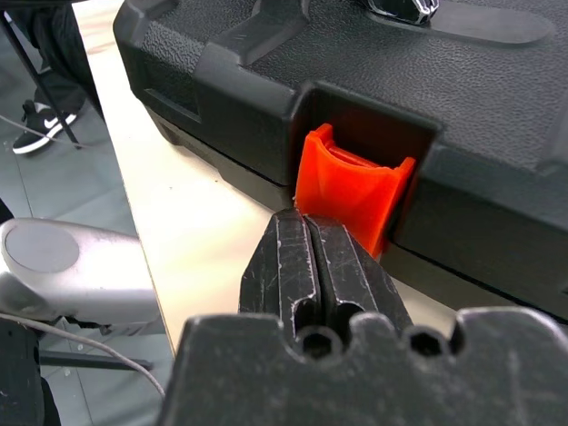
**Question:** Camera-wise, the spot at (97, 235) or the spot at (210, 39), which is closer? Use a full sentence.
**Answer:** From the camera's viewpoint, the closer of the spot at (97, 235) and the spot at (210, 39) is the spot at (210, 39).

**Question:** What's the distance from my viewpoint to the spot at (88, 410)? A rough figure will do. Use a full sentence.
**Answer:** From the lens, the spot at (88, 410) is about 803mm away.

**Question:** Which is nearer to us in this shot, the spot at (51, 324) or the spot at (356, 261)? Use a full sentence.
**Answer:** Depth-wise, of the spot at (51, 324) and the spot at (356, 261), the nearer is the spot at (356, 261).

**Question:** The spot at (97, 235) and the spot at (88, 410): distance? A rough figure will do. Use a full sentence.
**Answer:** The actual distance between the spot at (97, 235) and the spot at (88, 410) is close to 701mm.

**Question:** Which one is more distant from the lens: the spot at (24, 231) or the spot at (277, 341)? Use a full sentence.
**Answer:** Of the spot at (24, 231) and the spot at (277, 341), the more remote from the camera is the spot at (24, 231).

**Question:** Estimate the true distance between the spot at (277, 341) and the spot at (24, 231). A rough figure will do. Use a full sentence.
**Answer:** The estimated distance from the spot at (24, 231) to the spot at (277, 341) is 307mm.

